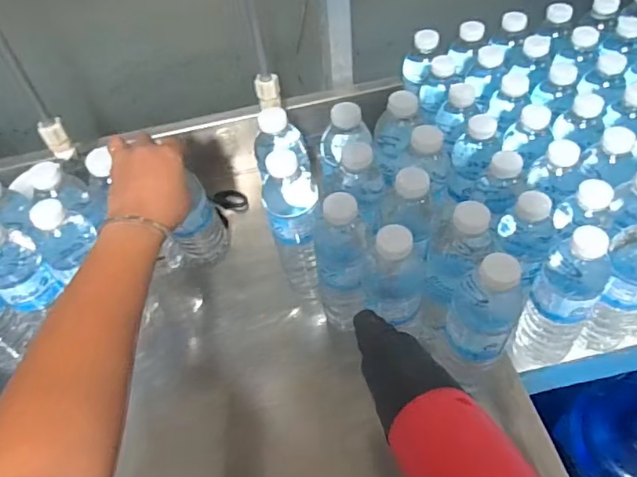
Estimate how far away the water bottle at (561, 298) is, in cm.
56.2
